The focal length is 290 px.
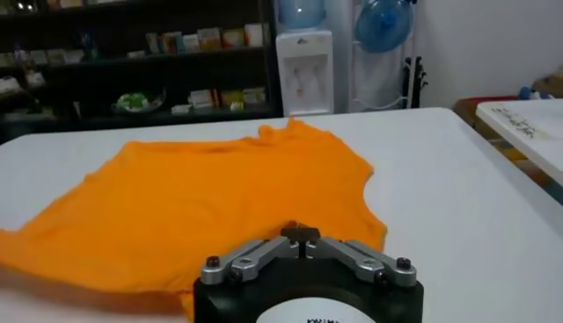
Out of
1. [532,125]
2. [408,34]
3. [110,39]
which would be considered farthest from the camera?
[110,39]

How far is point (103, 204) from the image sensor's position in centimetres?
48.7

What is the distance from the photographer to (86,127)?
203.5cm

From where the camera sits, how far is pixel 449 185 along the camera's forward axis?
0.431 m

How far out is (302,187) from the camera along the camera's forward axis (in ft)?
1.526

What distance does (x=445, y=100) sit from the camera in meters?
1.971

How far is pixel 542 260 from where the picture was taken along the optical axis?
12.00 inches

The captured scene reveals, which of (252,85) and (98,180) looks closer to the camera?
(98,180)

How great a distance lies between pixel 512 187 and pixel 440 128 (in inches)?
8.36

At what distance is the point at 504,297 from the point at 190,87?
7.021 feet

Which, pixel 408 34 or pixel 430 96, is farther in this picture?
pixel 430 96

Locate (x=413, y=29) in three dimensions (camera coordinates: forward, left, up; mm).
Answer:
(1481, -668, 705)

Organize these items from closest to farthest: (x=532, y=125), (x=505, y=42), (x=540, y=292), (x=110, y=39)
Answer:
(x=540, y=292)
(x=532, y=125)
(x=505, y=42)
(x=110, y=39)

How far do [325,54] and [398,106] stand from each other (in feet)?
1.898

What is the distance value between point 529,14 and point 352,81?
107.1 cm

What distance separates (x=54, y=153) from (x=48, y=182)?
0.168m

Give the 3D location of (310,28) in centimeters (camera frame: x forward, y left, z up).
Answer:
(156.9, -14.5, 74.8)

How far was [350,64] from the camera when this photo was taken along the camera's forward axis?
5.475 feet

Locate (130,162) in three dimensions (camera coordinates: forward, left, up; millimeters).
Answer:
(611, 326, 7)

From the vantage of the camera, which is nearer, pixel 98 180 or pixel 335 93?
pixel 98 180

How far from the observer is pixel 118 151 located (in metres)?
0.675

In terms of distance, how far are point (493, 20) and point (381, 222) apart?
1979 mm

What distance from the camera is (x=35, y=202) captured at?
0.523m
